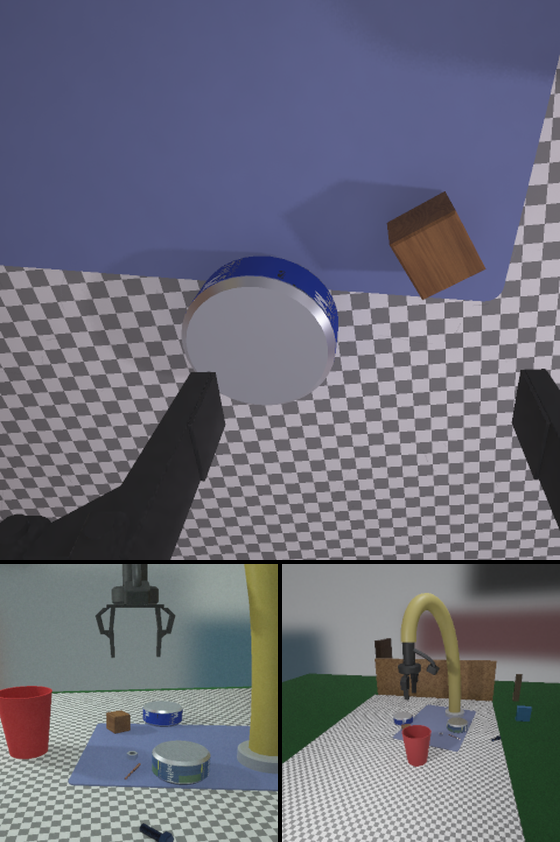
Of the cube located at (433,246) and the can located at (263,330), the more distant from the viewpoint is the can.
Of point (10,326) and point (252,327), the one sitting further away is point (10,326).
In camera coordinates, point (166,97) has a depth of 243 millimetres.
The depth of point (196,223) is 271 millimetres.
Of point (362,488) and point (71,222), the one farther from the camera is point (362,488).
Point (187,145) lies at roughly 252 millimetres from the camera.
